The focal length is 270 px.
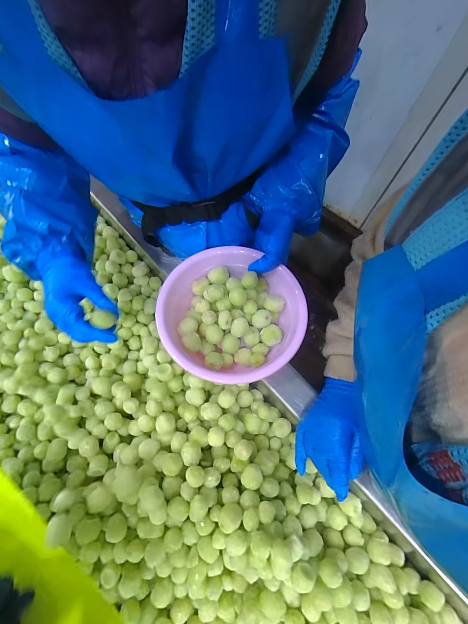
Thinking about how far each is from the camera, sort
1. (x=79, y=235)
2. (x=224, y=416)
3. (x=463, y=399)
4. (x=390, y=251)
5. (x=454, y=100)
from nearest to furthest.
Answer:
(x=463, y=399) → (x=390, y=251) → (x=79, y=235) → (x=224, y=416) → (x=454, y=100)

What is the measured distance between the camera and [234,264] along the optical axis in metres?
0.463

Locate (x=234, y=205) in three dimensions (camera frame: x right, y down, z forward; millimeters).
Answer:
(2, -173, 446)

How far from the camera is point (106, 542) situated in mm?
394

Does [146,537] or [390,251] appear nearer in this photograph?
[390,251]

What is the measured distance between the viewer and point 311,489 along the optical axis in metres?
0.429

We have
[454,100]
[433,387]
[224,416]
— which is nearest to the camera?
[433,387]

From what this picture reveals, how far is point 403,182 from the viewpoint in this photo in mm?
867

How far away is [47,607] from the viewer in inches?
10.54

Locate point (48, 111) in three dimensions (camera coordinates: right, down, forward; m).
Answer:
(-0.186, -0.201, 0.275)

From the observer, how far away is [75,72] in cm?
23.4

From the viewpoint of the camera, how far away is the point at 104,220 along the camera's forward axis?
2.310ft

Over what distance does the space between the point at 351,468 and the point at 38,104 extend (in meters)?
0.529

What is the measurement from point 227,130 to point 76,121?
0.501ft

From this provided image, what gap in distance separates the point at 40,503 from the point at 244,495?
0.306m

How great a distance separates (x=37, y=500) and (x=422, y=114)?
1.131 metres

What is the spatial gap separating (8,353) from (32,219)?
307 millimetres

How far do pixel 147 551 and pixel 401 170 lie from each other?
1.088 metres

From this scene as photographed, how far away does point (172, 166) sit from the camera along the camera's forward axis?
12.17 inches

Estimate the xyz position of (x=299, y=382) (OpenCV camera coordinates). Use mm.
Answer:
(102, 109, 426)

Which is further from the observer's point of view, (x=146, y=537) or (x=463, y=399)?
(x=146, y=537)

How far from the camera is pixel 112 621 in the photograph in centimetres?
27.4

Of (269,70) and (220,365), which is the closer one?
(269,70)
